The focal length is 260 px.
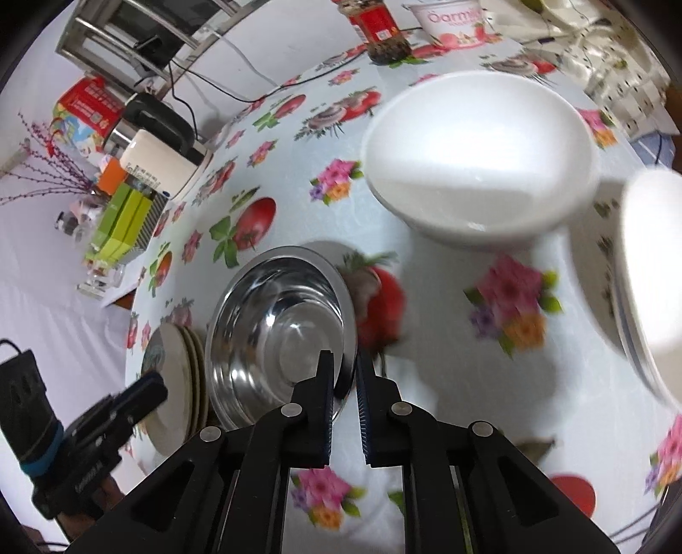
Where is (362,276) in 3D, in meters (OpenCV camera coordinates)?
(0.015, -0.009, 0.175)

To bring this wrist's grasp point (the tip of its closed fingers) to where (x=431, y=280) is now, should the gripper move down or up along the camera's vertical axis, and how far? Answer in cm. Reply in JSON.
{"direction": "up", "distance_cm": 4.3}

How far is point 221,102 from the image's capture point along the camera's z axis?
0.539 metres

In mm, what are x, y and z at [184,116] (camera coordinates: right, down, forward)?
(-465, -519, 552)

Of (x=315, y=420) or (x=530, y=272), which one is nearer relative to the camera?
(x=315, y=420)

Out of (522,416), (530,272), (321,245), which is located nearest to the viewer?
(522,416)

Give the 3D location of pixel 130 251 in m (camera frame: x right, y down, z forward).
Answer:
(-0.547, -0.102, 0.517)

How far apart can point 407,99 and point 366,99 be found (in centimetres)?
18.7

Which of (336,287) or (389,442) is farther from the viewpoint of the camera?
(336,287)

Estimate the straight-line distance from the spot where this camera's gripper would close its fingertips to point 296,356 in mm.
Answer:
52

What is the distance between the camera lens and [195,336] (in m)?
0.232

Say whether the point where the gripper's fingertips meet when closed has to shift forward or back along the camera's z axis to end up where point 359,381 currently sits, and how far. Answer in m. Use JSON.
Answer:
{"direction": "back", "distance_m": 0.029}

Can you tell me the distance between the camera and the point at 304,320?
0.169m

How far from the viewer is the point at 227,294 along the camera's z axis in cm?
17.0

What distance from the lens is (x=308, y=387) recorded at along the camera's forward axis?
0.095 meters

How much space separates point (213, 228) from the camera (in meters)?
0.316

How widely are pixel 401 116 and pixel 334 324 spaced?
126 millimetres

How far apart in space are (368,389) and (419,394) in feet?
0.185

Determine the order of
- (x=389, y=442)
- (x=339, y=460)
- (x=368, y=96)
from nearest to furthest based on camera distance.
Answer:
(x=389, y=442) → (x=339, y=460) → (x=368, y=96)

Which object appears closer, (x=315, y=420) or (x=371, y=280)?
(x=315, y=420)

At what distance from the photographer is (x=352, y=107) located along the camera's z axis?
0.847ft

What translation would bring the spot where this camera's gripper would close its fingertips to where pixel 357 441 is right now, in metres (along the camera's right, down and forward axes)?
(0.009, 0.055, 0.010)

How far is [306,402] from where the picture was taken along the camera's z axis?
87 mm

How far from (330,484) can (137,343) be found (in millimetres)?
434

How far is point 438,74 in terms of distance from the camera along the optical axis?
0.210m

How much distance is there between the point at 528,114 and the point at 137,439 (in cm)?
60.6

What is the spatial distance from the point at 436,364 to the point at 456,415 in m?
0.031
